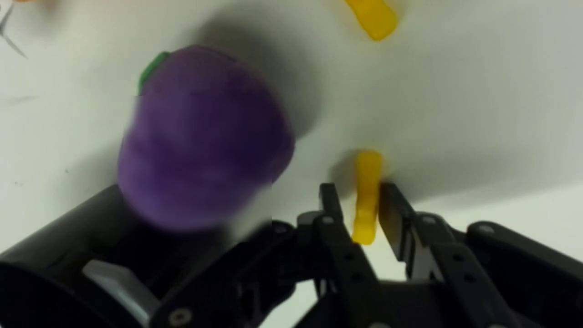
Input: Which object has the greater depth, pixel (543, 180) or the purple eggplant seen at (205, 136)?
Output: pixel (543, 180)
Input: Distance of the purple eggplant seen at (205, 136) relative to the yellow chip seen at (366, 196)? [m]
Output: 0.089m
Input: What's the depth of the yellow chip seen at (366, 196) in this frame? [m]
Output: 0.169m
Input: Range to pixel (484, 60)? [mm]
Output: 135mm
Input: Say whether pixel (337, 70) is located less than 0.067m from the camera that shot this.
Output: nope
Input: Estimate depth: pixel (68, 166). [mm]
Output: 233mm
